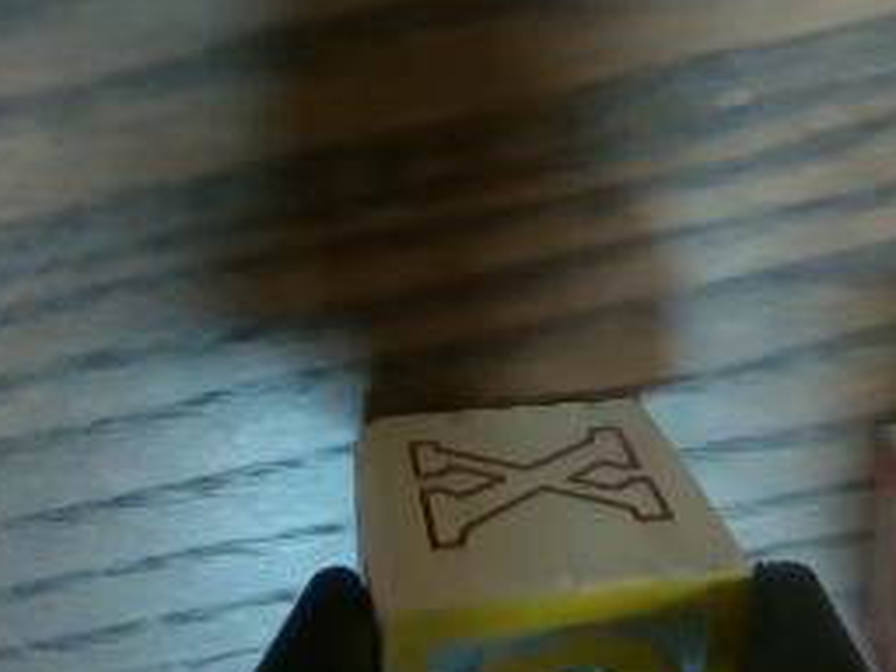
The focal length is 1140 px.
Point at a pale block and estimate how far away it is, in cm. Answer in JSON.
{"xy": [551, 558], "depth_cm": 8.9}
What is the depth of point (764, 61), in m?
0.106
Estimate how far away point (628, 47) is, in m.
0.105
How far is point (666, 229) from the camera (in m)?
0.111
